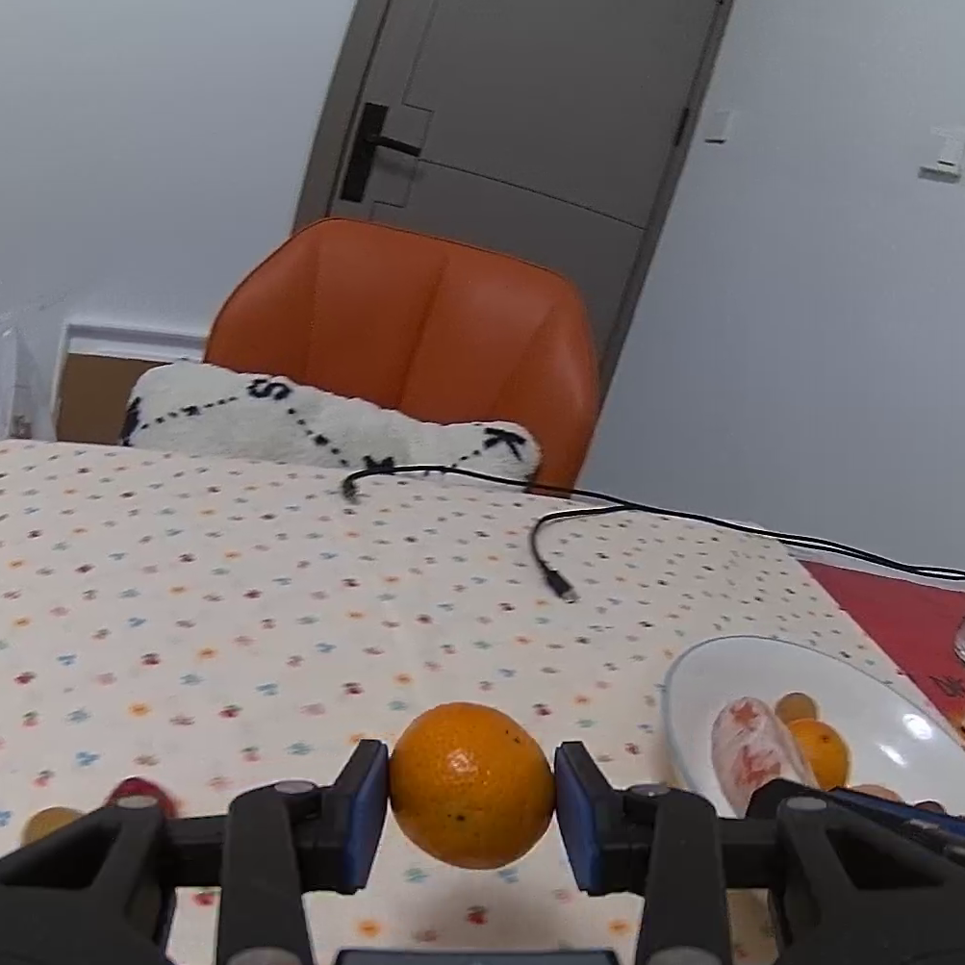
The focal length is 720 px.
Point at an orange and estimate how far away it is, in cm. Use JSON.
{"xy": [473, 794], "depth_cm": 13.7}
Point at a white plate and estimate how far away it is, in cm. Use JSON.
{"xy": [901, 750], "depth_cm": 33.6}
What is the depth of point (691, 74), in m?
1.408
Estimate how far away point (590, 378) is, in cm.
80.0
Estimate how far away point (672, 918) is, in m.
0.070
